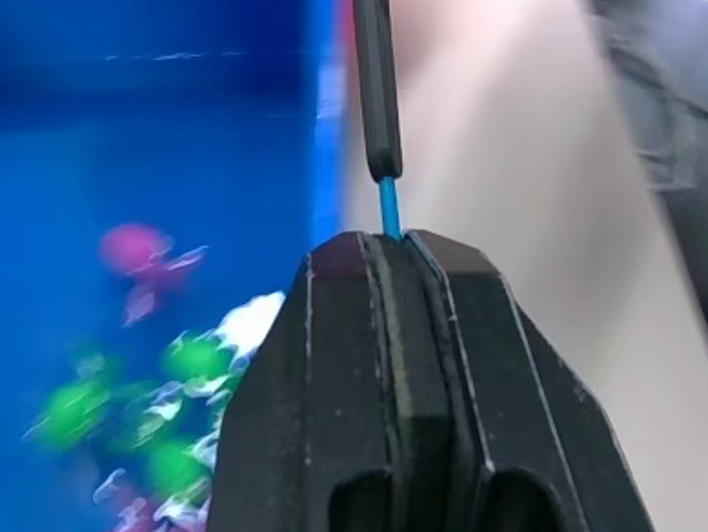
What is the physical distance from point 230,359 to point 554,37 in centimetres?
23.9

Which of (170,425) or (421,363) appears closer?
(421,363)

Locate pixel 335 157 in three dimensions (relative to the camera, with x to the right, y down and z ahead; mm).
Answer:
(-6, -33, 219)

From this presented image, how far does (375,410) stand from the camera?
6.0 cm

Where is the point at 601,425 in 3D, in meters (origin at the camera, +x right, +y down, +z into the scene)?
(0.022, 0.014, 0.062)

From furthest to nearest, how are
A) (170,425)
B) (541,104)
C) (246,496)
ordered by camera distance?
(541,104) > (170,425) > (246,496)

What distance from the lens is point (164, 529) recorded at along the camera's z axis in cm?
21.0

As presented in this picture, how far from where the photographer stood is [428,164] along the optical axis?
317 millimetres

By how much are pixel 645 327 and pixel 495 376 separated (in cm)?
23.9

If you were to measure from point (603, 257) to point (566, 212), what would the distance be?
26mm

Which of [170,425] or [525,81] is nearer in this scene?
[170,425]

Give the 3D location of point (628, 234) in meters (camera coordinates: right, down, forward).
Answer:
(0.116, -0.013, 0.303)

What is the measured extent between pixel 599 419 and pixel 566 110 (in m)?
0.30

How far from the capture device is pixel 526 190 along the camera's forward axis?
12.30 inches

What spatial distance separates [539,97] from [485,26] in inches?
2.04

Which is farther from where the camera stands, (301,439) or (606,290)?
(606,290)

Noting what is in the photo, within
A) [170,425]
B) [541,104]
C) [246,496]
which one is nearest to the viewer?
[246,496]

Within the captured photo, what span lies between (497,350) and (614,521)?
0.057 ft

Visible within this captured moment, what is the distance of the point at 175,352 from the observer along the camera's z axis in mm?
240

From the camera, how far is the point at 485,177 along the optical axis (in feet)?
1.03

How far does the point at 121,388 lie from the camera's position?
0.776 feet

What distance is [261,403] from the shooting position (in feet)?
0.20

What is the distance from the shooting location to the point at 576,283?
289mm
